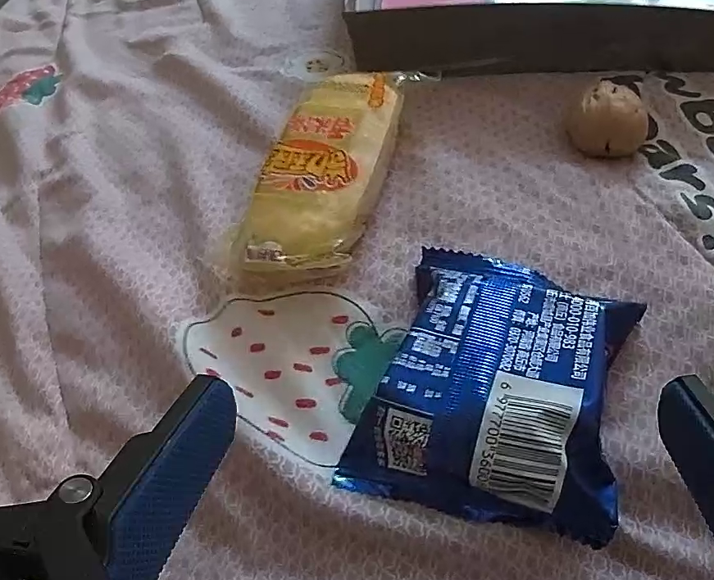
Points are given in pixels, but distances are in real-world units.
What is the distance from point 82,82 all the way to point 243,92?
126 millimetres

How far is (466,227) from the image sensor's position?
165 mm

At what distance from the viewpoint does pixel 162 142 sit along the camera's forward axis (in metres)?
0.213

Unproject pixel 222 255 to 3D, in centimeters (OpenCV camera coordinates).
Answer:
(-4.8, -1.1, 17.5)

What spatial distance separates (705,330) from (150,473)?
14.8 cm

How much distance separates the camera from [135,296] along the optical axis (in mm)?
165

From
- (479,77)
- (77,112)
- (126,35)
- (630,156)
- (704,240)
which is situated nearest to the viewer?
(704,240)

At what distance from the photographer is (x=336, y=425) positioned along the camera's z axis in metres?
0.139

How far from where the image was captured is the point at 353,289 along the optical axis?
0.162 meters

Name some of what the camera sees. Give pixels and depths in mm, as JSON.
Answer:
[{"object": "bedsheet", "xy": [50, 180], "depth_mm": 212}]

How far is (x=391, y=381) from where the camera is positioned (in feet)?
0.408

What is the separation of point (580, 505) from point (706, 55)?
20.9cm

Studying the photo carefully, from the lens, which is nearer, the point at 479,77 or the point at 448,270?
the point at 448,270

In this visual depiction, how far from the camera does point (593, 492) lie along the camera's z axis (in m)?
0.103

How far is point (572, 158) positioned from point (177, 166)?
16.2 cm

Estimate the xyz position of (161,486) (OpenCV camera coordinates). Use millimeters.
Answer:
(-37, 36, 83)

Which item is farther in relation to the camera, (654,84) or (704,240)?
(654,84)

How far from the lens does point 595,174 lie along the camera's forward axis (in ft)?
0.549
